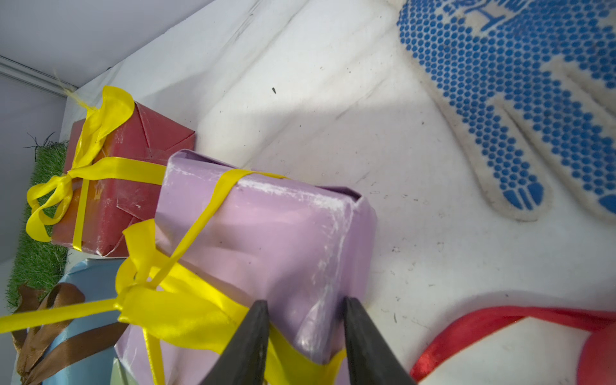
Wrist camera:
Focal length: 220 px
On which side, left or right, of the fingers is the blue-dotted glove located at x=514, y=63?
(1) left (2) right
2
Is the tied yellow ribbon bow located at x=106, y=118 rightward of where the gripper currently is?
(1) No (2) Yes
1
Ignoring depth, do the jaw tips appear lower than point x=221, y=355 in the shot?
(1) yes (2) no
2
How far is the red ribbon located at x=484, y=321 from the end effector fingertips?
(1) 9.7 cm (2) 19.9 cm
1
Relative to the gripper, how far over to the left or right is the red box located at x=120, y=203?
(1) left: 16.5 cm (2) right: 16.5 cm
1
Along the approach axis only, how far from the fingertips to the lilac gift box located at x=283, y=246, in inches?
0.4 in
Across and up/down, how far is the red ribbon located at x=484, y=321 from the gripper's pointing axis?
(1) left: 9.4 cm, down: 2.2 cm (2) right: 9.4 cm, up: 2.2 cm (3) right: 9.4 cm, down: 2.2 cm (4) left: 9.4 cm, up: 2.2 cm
3
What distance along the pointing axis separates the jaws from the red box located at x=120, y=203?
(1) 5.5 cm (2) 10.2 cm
2
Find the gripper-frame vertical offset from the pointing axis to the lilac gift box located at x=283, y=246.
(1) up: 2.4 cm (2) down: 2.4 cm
1
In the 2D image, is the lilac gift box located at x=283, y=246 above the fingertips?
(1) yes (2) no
1
